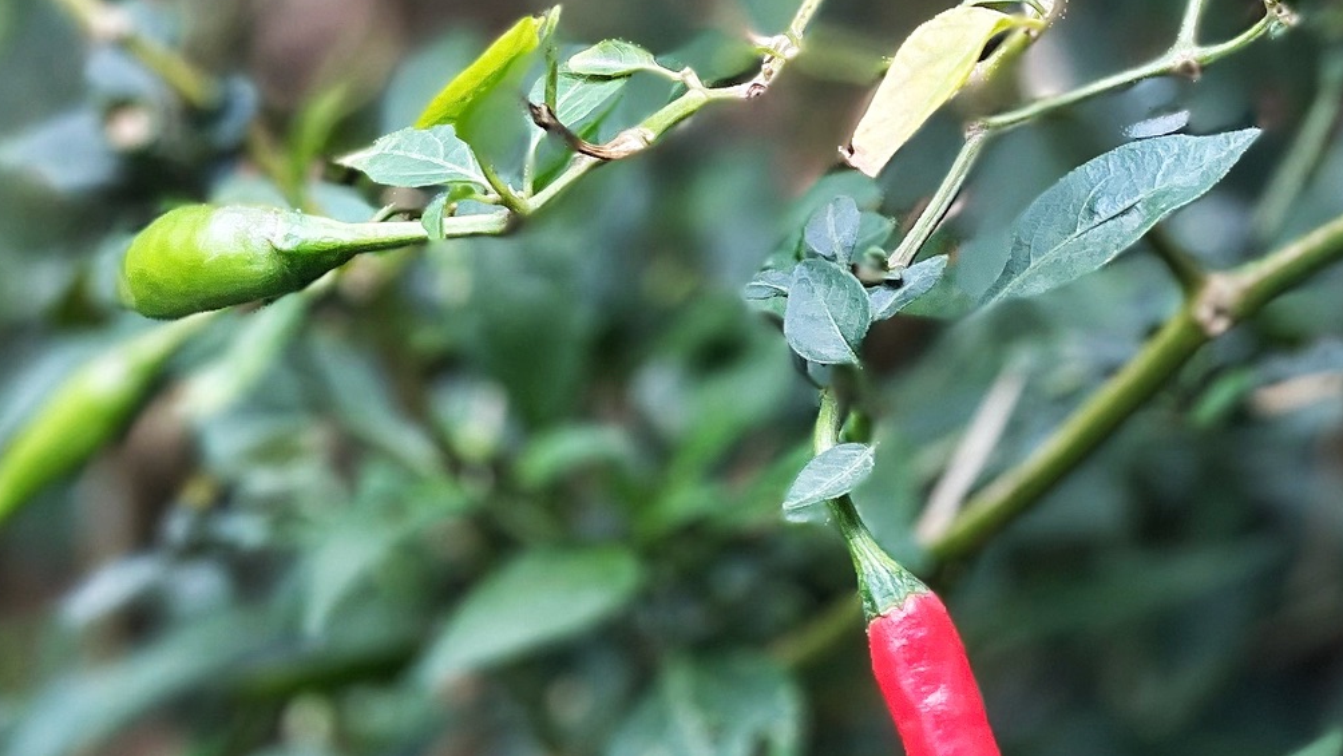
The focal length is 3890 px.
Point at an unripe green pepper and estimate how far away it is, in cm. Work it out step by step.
Position in the image: (244, 254)
Edge pixels: (121, 274), (415, 228)
Span in the image = sqrt((415 - 121)^2 + (274 - 228)^2) = 298 px
Physical span ≈ 3.2 cm
Depth = focal length * physical span / span in the image = 3890 * 3.2 / 298 = 41.8 cm
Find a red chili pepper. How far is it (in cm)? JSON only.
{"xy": [957, 737], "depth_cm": 42.9}
